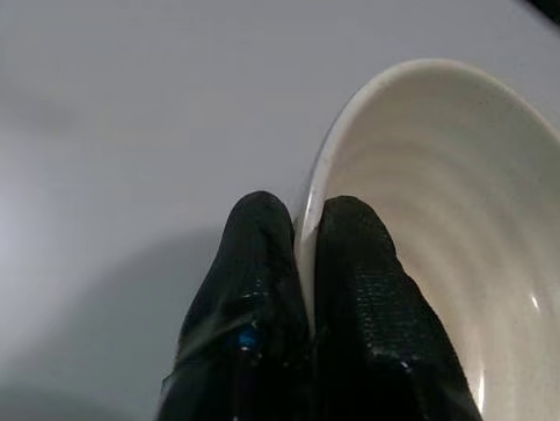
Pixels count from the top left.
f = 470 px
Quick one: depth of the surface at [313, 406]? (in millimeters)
69 mm
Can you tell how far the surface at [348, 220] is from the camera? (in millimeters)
78 mm
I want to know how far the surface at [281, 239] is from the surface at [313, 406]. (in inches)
1.0 in
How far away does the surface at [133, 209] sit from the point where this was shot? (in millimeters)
198 mm
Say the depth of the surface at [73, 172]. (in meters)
0.201 m
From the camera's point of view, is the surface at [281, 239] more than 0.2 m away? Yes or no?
no
